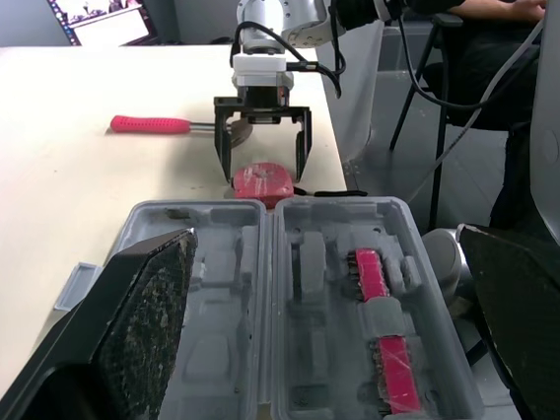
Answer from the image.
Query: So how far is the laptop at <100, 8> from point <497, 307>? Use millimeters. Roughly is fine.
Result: I'd say 1179 mm.
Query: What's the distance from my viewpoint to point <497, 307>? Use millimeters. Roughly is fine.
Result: It's about 85 mm away.
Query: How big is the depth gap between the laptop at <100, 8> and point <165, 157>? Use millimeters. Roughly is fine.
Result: 564 mm, approximately.
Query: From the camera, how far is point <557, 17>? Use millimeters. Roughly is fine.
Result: It's about 210 mm away.
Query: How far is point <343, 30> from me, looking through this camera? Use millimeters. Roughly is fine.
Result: Maybe 391 mm.
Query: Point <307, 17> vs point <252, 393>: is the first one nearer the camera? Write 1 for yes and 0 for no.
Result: 0
